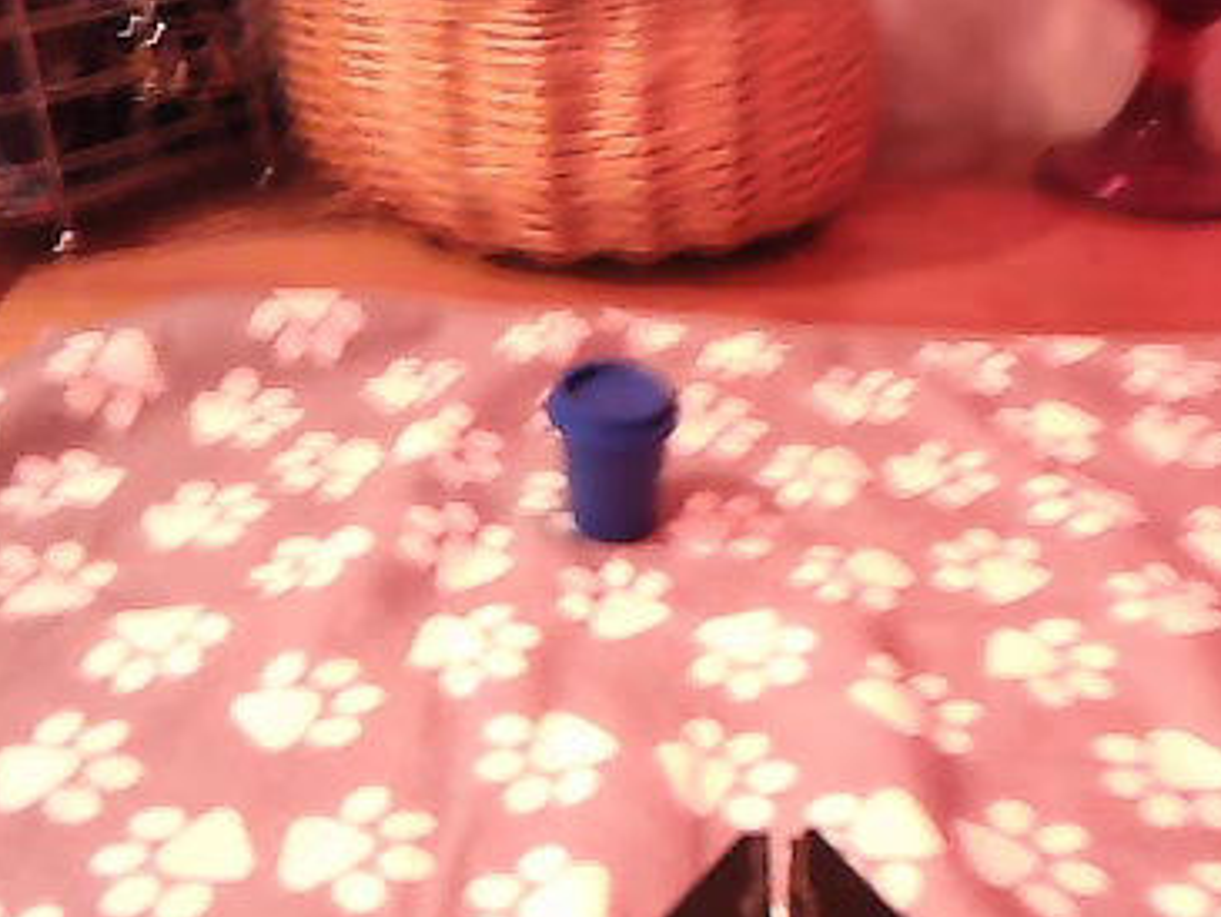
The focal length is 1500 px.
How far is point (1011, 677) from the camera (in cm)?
37.5
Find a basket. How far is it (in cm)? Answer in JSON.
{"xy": [577, 38], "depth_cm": 49.4}
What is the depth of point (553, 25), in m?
0.491
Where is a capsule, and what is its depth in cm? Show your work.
Pixel: (613, 446)
Endpoints: (613, 359), (613, 540)
Size in the image = 540 − 359 = 181 px
Real size ≈ 4.9 cm
Depth = focal length × real size / size in the image = 1500 × 4.9 / 181 = 40.6 cm
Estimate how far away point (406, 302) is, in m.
0.503
